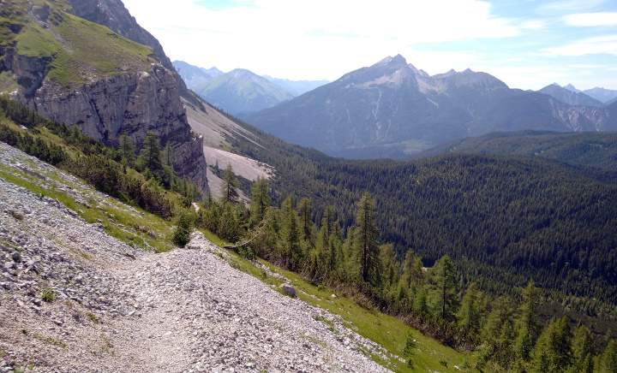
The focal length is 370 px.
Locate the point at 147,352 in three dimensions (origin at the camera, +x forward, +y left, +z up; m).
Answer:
(18.48, 8.05, -8.35)

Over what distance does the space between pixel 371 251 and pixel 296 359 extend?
43.0 metres

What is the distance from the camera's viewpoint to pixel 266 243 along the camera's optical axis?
60000 millimetres

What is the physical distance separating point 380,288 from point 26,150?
56.2 meters

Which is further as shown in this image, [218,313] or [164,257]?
[164,257]

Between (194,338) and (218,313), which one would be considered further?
(218,313)

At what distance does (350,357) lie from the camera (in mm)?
27750

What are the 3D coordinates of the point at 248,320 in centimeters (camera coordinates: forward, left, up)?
(2494, 408, -907)

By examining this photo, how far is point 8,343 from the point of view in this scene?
45.3 feet

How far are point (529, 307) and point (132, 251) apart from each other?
68.5 meters

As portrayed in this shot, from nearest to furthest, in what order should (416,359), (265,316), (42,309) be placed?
1. (42,309)
2. (265,316)
3. (416,359)

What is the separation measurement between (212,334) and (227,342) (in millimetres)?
995

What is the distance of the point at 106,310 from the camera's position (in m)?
20.6

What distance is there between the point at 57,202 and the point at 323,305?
1072 inches

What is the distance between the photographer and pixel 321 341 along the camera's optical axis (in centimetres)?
2814

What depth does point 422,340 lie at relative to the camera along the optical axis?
47.3 meters

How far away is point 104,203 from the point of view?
1607 inches

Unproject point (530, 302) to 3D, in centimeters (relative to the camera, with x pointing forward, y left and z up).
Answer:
(6762, -4061, -2129)

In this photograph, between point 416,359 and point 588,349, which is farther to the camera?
point 588,349

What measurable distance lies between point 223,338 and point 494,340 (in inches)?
2534

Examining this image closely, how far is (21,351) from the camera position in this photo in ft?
45.3

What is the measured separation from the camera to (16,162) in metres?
37.8

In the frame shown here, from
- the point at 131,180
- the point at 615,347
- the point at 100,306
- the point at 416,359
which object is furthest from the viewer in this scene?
the point at 615,347
